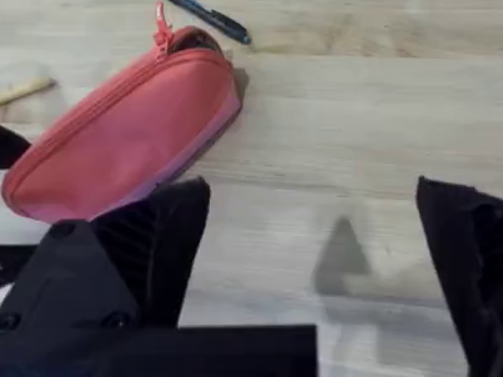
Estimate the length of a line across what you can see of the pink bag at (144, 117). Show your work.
Actual size ≈ 21.7 cm
Edges: (52, 221), (214, 40)
Size in the image = √((214 − 52)² + (221 − 40)²) = 243 px
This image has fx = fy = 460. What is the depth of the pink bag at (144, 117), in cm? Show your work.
Depth = focal length × actual size / size in the image = 460 × 21.7 / 243 = 41.1 cm
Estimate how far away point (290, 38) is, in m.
0.464
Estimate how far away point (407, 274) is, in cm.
39.2
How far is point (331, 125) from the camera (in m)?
0.435
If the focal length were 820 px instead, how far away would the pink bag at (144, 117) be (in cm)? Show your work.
Depth = focal length × actual size / size in the image = 820 × 21.7 / 243 = 73.2 cm
